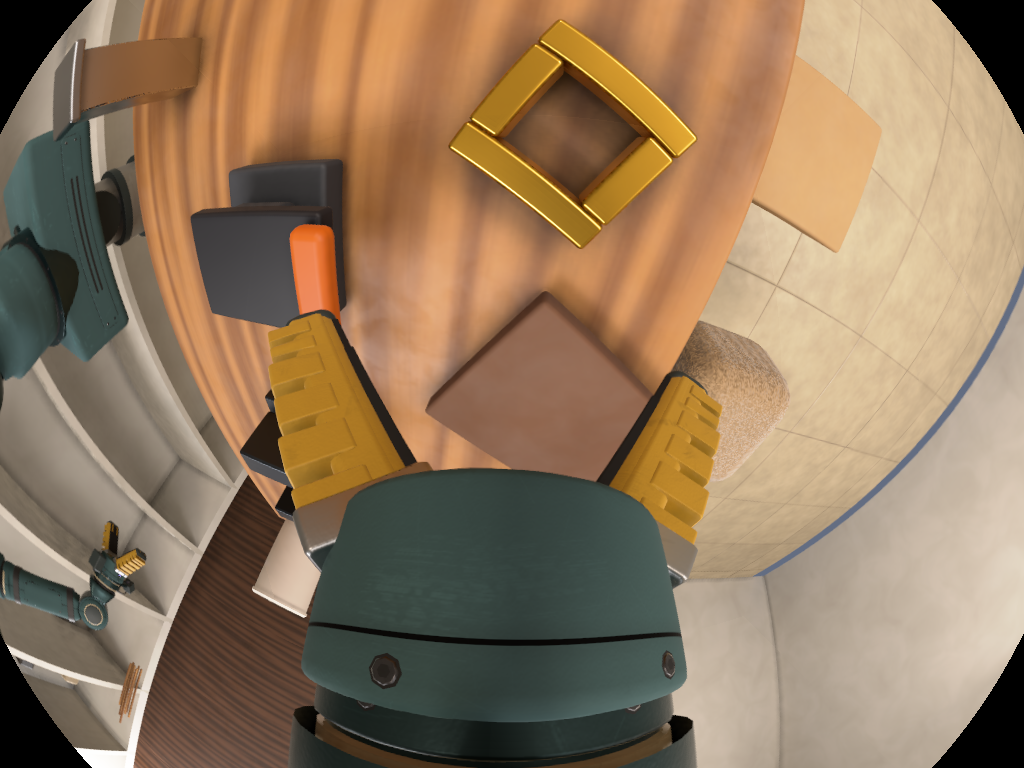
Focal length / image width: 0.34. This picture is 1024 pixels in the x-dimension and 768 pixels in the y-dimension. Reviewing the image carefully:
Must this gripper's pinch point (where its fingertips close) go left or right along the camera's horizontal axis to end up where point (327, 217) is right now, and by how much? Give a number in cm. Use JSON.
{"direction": "left", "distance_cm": 9.3}

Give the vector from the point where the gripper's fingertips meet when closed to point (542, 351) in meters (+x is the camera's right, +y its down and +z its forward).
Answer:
(0.024, -0.019, 0.117)

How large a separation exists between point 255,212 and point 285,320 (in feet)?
0.236

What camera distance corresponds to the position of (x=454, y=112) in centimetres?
15.7

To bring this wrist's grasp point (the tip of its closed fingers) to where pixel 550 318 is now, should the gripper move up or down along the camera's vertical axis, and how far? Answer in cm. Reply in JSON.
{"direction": "up", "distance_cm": 3.9}

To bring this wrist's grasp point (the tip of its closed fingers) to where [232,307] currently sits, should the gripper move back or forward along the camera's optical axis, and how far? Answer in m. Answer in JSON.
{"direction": "forward", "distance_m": 0.061}

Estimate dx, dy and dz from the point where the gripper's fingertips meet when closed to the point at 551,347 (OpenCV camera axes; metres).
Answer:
(0.030, -0.021, 0.114)

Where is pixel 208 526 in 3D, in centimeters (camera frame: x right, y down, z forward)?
(-144.3, 67.8, 107.7)

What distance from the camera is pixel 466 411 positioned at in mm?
284

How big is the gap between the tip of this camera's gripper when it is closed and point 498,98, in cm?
13.9

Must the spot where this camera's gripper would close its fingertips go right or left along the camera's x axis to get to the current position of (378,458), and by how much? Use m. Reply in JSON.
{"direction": "left", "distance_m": 0.023}

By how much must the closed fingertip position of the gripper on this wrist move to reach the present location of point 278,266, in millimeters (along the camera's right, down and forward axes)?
(-131, -64, 40)

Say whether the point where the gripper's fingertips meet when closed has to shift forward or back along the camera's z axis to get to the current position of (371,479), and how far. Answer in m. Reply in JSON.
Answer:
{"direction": "back", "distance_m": 0.060}

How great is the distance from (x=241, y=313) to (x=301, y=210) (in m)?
0.098

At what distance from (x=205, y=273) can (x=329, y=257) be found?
0.127 meters

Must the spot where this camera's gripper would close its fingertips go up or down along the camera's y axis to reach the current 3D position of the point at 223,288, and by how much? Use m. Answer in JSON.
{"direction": "up", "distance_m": 0.062}

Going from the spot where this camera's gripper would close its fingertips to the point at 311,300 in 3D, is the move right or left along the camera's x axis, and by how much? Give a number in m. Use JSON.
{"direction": "left", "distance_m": 0.101}

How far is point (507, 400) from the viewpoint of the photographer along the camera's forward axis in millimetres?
269

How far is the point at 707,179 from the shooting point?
16.0 cm

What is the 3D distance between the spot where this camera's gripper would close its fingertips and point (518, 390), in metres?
0.143
